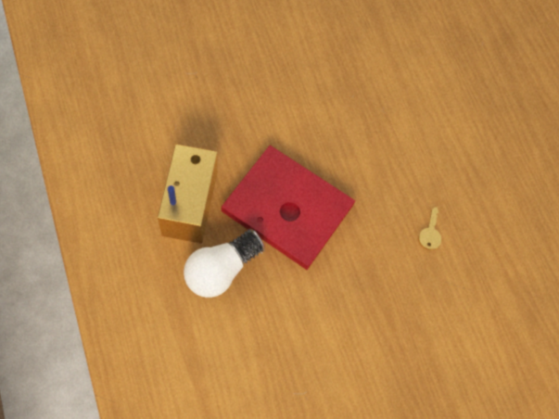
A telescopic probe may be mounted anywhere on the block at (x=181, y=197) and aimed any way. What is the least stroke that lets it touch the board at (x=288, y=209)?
11 millimeters.

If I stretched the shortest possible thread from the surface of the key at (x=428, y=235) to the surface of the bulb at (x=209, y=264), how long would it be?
149 millimeters.

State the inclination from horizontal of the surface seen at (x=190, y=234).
90 deg.

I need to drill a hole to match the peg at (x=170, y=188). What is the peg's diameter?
6 millimeters.

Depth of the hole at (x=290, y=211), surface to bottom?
10 millimeters.

